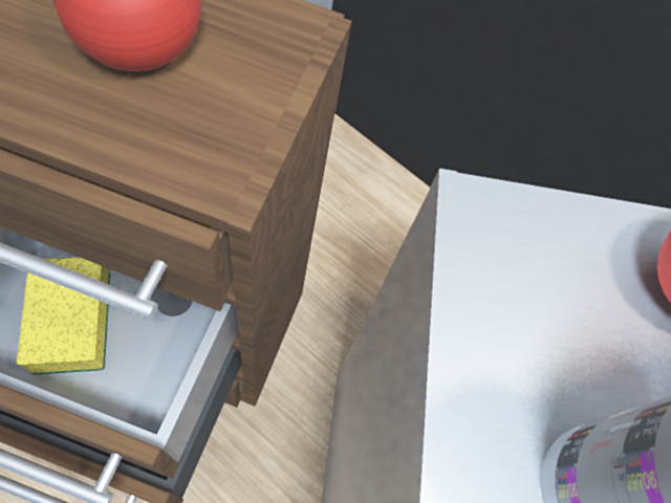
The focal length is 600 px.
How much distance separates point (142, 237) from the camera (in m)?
0.347

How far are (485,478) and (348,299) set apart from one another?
0.568 metres

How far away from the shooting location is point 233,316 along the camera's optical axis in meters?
0.490

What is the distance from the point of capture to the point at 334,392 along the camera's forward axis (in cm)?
77.9

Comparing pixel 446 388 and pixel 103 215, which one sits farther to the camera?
pixel 103 215

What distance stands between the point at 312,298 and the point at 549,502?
583 mm

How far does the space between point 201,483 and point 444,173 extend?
0.542 m

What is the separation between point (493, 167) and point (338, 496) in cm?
68.0

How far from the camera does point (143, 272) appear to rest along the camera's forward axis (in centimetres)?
40.5

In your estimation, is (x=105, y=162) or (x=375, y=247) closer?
(x=105, y=162)

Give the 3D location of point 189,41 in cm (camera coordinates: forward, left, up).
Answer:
(33.5, 8.1, 11.7)

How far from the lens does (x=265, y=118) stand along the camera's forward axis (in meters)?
0.349

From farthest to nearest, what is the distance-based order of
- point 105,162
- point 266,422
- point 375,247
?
point 375,247 → point 266,422 → point 105,162

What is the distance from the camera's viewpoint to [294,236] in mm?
508

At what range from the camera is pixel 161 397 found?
1.662 ft

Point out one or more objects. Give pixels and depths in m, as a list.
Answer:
- sponge (63, 324): 0.485 m

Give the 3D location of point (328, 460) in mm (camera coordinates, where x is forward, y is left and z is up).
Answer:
(716, 8, -248)

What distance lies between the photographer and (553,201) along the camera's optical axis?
0.341m
